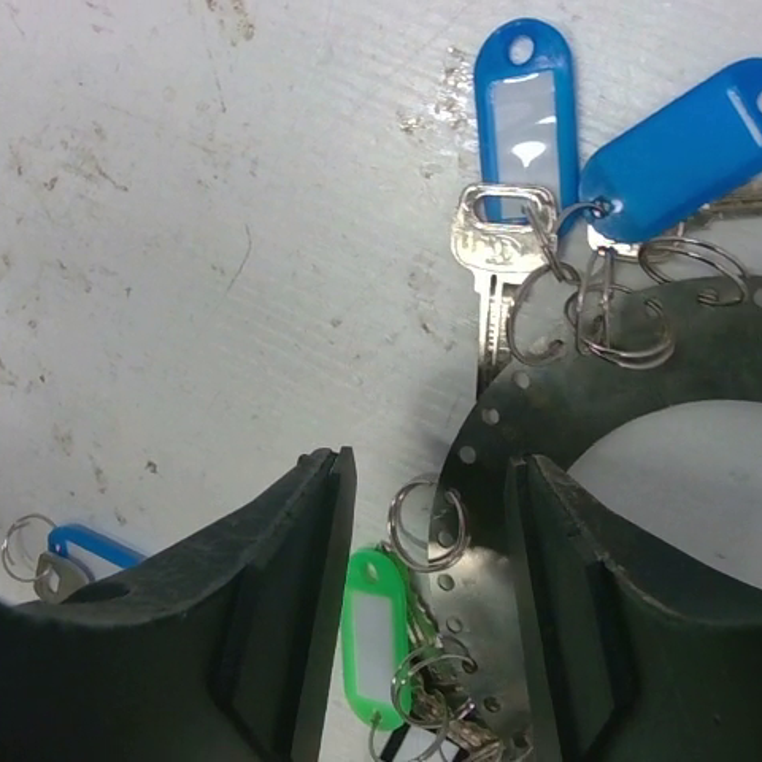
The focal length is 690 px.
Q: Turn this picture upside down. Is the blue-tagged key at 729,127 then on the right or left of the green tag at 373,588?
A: left
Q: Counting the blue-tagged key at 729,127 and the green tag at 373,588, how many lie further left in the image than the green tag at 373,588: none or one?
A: none
